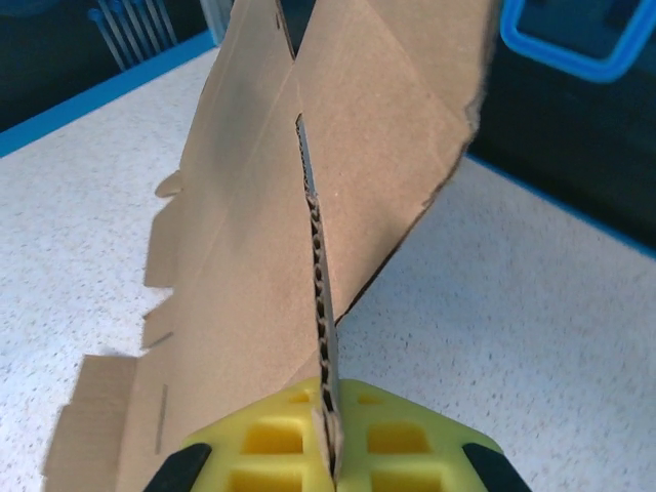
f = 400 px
Along the viewing direction, how far away is the point at [147, 250], in m? Answer in JSON. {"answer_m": 0.48}
The point at [410, 376]: more than 0.27 m from the lens or not? Answer in JSON. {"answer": true}
What depth would a depth sensor at the camera report for the point at [32, 173], in m? Answer in JSON. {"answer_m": 0.56}
What's the camera's distance to the point at [58, 226], in m? Answer in JSON. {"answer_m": 0.50}
Which one's nearer, the point at [206, 62] or the point at [493, 133]? Answer in JSON. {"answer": "point at [493, 133]"}
Estimate how far from the lens the point at [548, 135] is. Measure in m. Answer in JSON. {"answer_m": 0.46}
